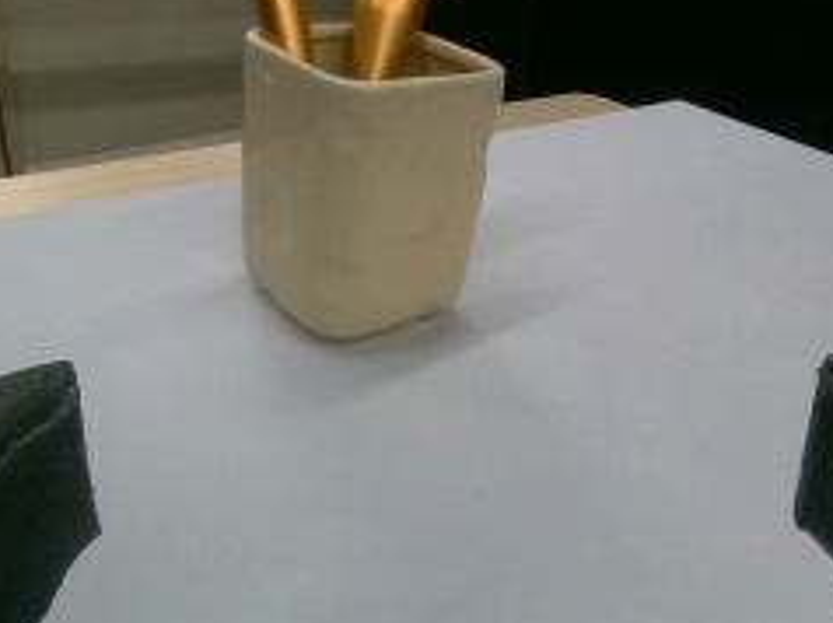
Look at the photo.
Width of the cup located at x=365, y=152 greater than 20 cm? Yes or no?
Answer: No
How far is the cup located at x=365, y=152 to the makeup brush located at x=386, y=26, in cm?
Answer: Somewhere around 7.7 cm.
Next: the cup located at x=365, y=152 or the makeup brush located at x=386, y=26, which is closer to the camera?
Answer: I'd say the cup.
